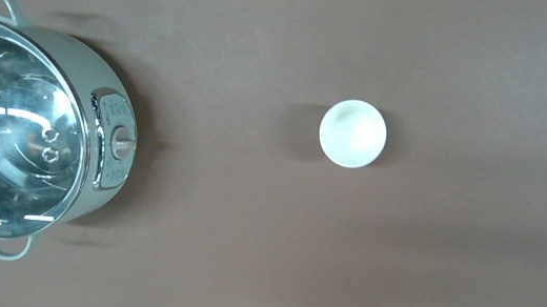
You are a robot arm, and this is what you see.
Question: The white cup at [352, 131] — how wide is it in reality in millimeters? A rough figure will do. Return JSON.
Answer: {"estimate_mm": 79}

